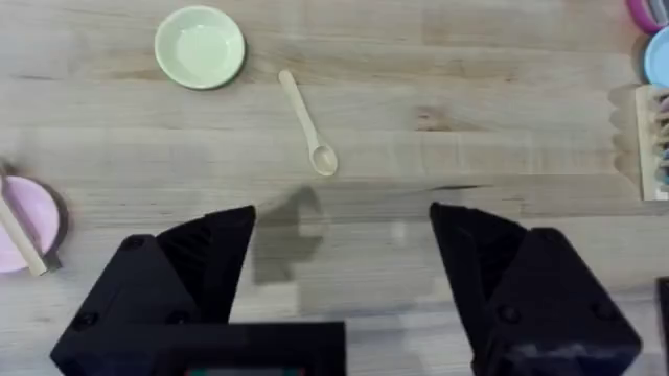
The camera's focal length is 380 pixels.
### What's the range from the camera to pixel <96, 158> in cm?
34.0 cm

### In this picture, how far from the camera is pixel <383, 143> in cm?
38.0 cm

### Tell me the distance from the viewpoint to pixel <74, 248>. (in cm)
33.0 cm

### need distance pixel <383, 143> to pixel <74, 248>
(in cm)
29.3 cm

